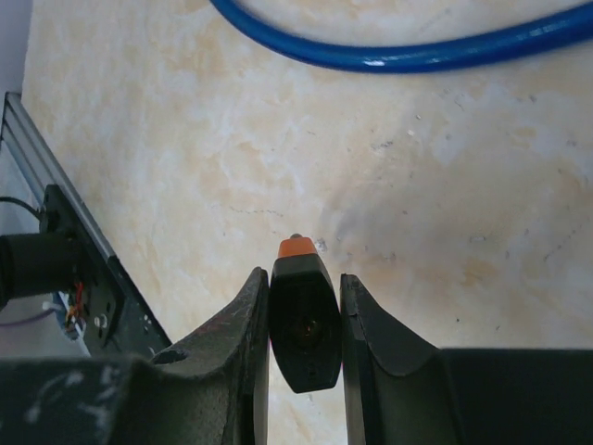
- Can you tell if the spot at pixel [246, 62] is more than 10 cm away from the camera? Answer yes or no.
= Yes
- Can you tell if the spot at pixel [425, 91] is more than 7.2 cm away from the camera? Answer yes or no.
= Yes
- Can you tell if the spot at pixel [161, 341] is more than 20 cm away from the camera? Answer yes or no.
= Yes
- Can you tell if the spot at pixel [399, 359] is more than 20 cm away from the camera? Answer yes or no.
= No
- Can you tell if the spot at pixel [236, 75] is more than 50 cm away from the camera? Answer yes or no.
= No
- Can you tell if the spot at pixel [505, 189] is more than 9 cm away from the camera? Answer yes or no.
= Yes
